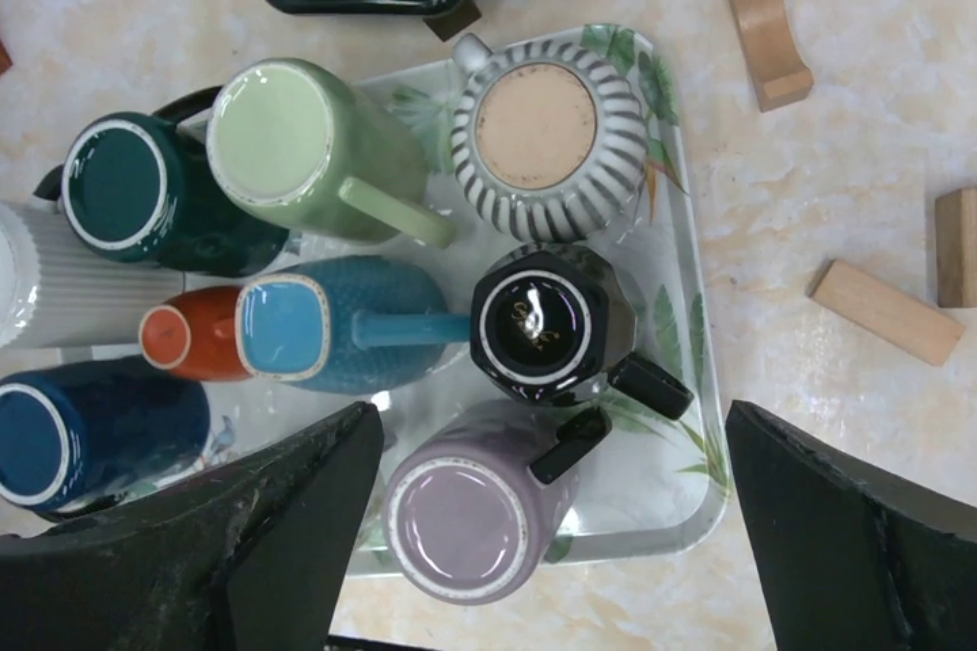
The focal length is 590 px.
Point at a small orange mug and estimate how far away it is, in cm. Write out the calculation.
Position in the image: (189, 324)
Opposite edges: (187, 291), (196, 379)
Apparent size = √((196 - 187)² + (379 - 291)²) = 88 px
True size ≈ 5.3 cm
Depth = focal length · true size / apparent size = 590 · 5.3 / 88 = 35.5 cm
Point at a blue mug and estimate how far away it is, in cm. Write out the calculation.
Position in the image: (101, 423)
Opposite edges: (88, 363), (107, 495)
Apparent size = √((107 - 88)² + (495 - 363)²) = 133 px
True size ≈ 8.2 cm
Depth = focal length · true size / apparent size = 590 · 8.2 / 133 = 36.4 cm
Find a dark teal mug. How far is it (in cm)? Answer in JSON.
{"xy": [149, 210], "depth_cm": 30.6}
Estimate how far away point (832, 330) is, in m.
0.33
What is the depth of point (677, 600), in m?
0.35
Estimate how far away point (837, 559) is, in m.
0.09
